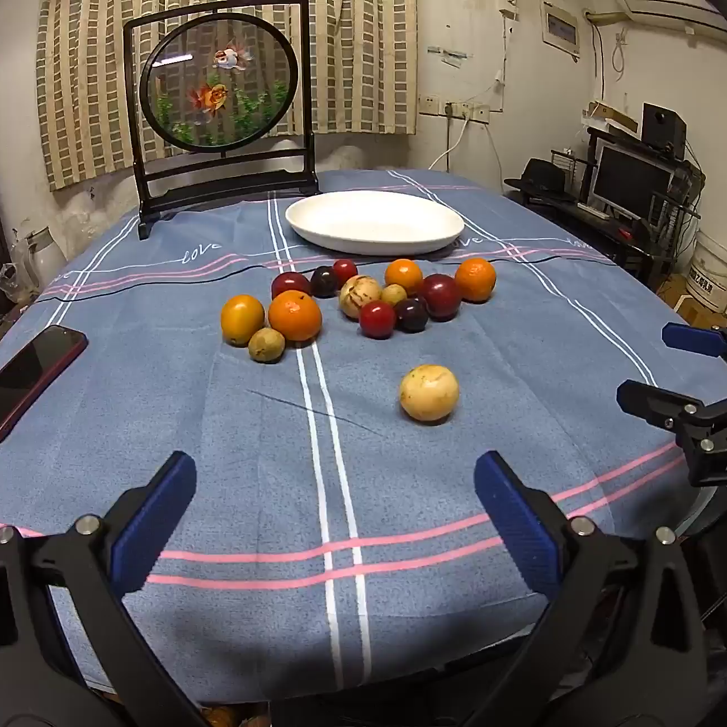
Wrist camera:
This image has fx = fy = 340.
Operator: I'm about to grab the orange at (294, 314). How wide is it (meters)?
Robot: ~0.044 meters
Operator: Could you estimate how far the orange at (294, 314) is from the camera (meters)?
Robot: ~0.268 meters
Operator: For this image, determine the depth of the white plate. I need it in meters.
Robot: ~0.501 meters
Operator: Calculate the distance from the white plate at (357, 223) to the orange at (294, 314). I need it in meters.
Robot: ~0.295 meters
